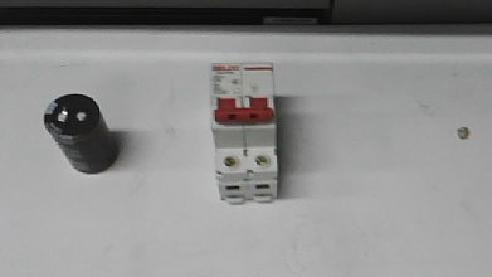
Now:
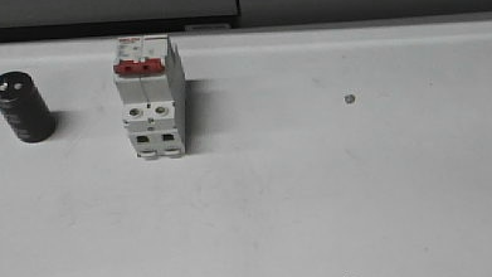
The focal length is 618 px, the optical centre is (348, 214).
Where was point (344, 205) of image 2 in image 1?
out of view
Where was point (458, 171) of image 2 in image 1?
out of view
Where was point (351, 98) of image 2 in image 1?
[465, 132]
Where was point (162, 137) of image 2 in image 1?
[256, 186]
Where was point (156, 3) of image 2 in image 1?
out of view
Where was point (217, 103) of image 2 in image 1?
[309, 131]
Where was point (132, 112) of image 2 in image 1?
[228, 161]
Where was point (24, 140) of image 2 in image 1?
[81, 171]
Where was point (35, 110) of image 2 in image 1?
[100, 142]
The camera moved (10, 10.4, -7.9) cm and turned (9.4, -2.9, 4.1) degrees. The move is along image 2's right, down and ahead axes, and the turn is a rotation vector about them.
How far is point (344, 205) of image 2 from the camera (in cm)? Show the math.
Same point in image 1: out of view, so can't triangulate
Depth ≈ 45.0 cm
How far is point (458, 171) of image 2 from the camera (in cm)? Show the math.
Same point in image 1: out of view, so can't triangulate
Depth ≈ 47.0 cm
